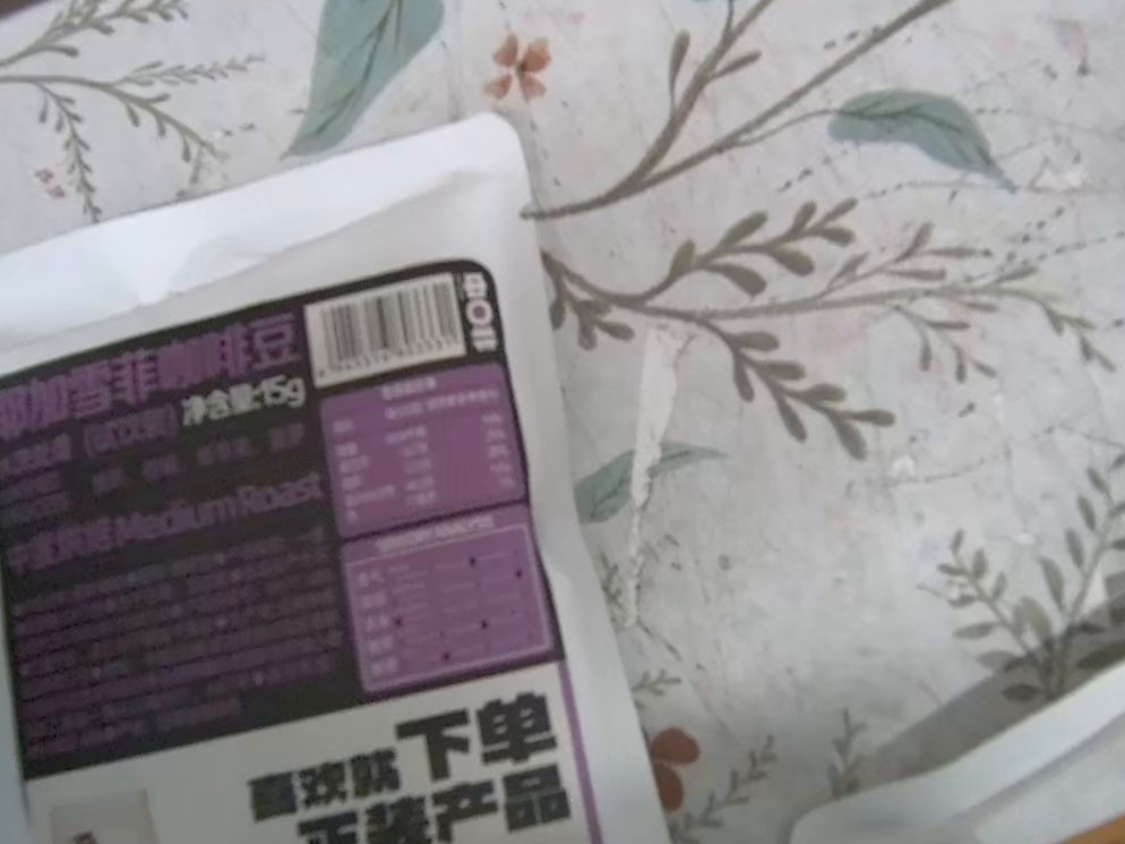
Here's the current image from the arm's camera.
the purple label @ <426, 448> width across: 25 millimetres.
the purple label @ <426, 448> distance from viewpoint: 103 millimetres.
